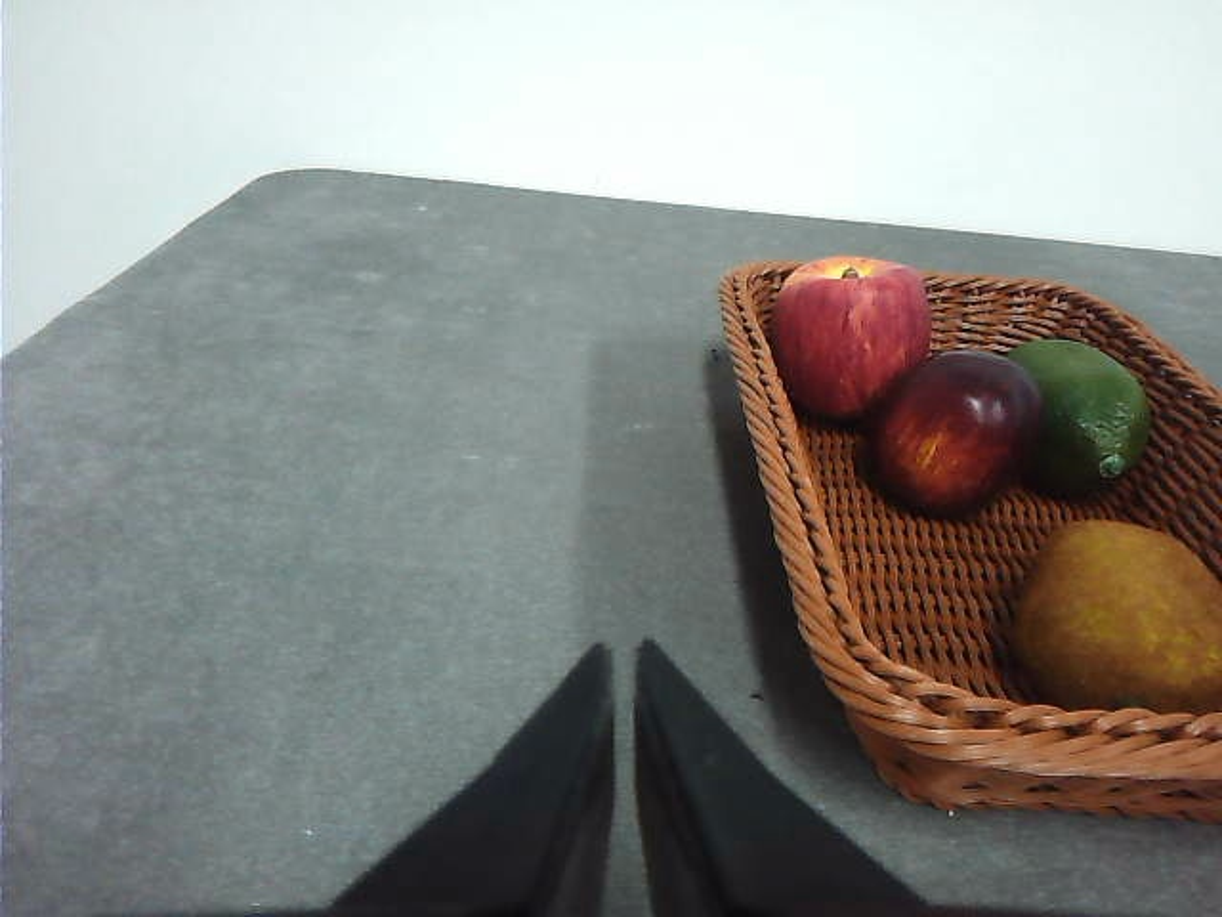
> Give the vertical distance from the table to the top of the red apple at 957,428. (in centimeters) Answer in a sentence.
Its top is 6.8cm up.
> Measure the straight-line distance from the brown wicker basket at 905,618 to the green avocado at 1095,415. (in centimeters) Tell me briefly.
Somewhere around 12.0cm.
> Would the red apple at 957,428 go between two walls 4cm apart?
No.
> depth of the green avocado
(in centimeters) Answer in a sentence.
I'd estimate 33.7cm.
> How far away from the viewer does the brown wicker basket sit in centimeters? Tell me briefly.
Looks like 29.3cm.
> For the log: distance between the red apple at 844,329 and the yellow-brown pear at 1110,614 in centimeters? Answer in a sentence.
I'd say 16.1cm.
